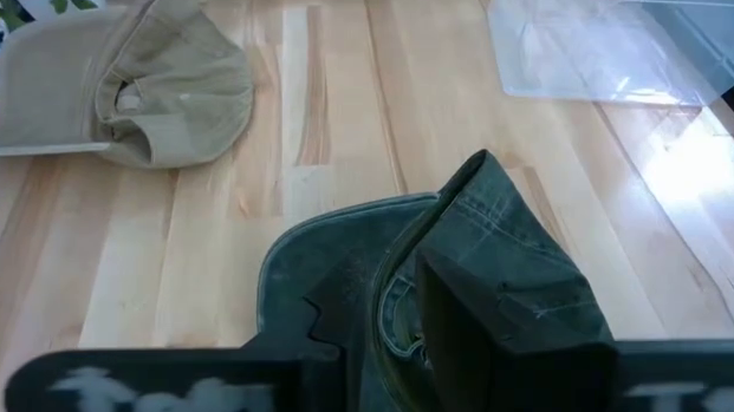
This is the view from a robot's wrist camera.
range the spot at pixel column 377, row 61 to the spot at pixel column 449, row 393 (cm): 38.0
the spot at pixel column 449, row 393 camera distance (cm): 8.2
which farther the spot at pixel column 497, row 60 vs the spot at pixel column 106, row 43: spot at pixel column 497, row 60
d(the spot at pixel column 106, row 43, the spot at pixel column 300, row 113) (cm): 18.3
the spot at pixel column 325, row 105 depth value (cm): 37.1
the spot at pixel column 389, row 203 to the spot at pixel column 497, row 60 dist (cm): 24.8
